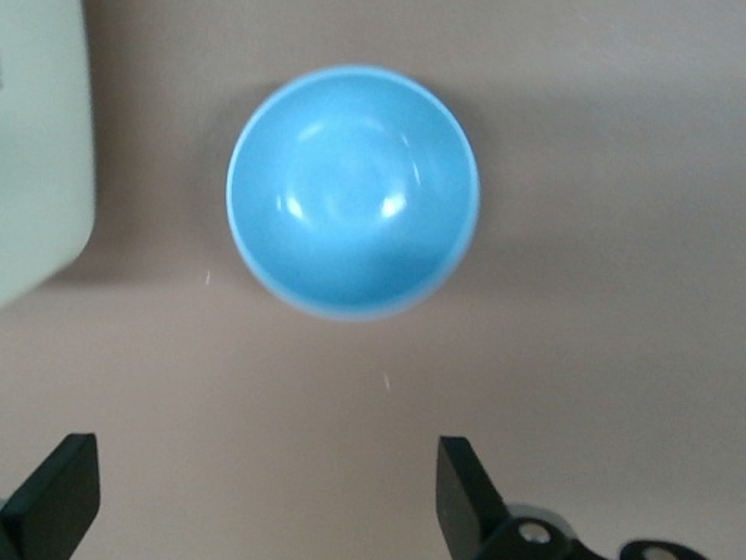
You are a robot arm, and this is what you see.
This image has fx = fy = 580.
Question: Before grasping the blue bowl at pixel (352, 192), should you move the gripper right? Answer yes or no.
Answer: yes

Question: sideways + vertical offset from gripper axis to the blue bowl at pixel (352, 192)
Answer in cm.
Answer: right: 4.0 cm, up: 8.2 cm

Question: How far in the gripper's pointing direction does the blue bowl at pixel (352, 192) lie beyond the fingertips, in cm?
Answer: 19.0 cm

